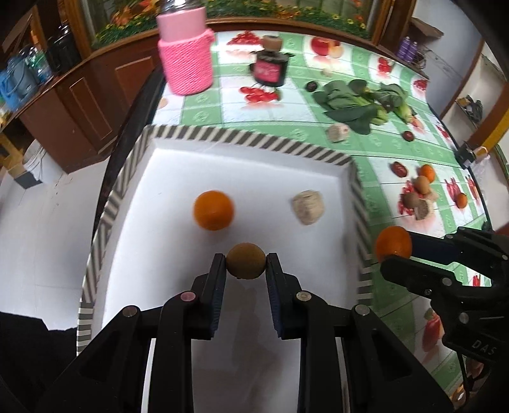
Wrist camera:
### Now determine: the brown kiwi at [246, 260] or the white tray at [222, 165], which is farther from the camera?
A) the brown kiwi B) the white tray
B

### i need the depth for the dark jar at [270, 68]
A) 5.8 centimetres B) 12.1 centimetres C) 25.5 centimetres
C

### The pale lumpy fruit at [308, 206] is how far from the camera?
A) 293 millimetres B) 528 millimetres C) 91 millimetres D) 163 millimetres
D

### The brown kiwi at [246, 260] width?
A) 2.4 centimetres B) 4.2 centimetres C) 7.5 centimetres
A

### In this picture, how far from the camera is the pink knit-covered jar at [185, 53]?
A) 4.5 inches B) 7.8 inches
B

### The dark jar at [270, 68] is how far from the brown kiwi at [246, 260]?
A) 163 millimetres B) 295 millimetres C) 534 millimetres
B

